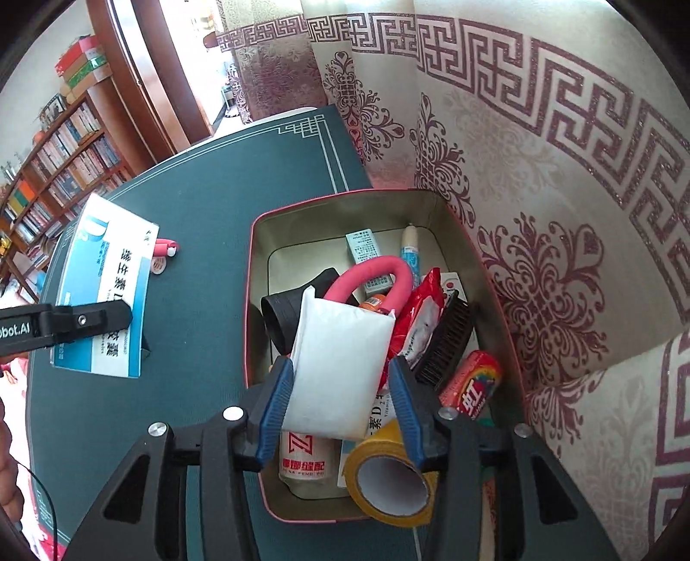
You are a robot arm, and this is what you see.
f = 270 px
How far into the scene is the point at column 283, row 191, counting from the camera? Answer in a sentence.
From where the picture was taken, the point at column 283, row 191 is about 12.7 inches away.
Please verify whether the lens is less than 6 inches from the point at column 361, row 352. Return a boolean.
True
Which has the lower depth value, the point at column 447, row 83 or the point at column 192, row 453? Answer in a sentence.
Of the point at column 447, row 83 and the point at column 192, row 453, the one in front from the camera's view is the point at column 192, row 453.
dist the point at column 359, row 439 to the point at column 459, row 102? Answer in a sentence.
The distance from the point at column 359, row 439 to the point at column 459, row 102 is 8.1 inches.
